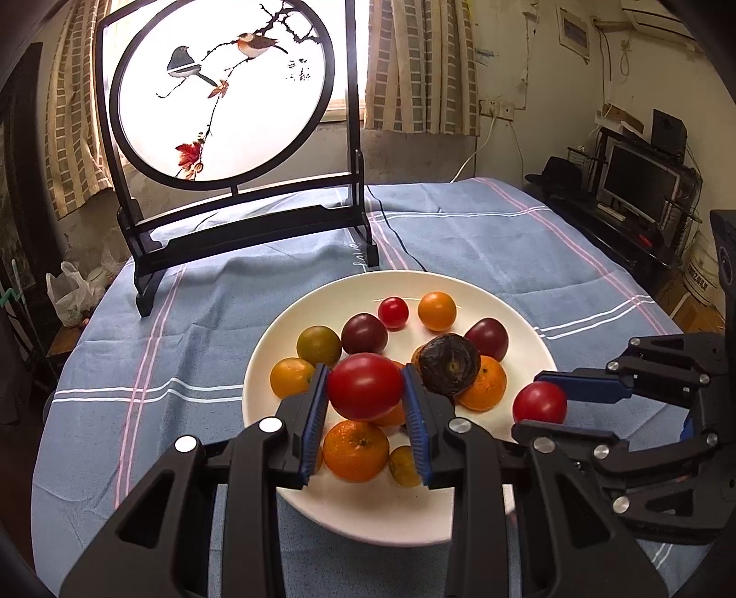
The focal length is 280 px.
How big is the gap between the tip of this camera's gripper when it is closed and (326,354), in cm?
10.0

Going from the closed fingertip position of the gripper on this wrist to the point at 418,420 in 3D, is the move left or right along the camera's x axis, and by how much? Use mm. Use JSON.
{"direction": "right", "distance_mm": 18}

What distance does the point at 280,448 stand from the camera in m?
0.072

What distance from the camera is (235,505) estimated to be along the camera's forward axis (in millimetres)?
47

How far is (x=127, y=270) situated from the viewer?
384 millimetres

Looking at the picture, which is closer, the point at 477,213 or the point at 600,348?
the point at 600,348

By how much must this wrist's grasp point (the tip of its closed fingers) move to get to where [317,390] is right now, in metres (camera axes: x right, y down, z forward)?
(-0.017, -0.002, -0.031)

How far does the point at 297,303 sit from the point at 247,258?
0.179 metres

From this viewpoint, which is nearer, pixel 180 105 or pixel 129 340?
pixel 180 105

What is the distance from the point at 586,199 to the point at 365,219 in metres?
1.132

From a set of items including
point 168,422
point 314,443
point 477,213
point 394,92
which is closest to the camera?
point 314,443

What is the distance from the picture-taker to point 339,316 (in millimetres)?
280

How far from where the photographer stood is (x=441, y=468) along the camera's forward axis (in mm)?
65

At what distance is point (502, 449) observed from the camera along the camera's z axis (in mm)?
70

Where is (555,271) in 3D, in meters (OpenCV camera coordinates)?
(0.293, -0.048, 0.360)

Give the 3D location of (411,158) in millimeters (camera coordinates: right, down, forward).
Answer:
(189, -580, 1025)

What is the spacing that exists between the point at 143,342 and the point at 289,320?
0.203 meters

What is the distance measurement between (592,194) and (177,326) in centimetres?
176.0

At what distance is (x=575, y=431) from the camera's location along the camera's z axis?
0.289ft

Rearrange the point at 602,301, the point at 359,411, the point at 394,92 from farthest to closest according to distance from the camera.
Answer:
the point at 394,92 → the point at 602,301 → the point at 359,411

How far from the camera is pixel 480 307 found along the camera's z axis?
10.64 inches

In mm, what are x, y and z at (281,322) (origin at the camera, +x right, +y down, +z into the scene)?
(-75, 18, 250)

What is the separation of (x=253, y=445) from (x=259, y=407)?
136 mm

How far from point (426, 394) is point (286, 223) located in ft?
1.140

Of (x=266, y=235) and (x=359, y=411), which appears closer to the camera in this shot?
(x=359, y=411)

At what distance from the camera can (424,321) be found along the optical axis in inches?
10.26

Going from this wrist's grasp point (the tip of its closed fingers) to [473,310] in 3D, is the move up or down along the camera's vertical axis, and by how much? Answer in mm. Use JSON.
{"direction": "up", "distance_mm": 27}
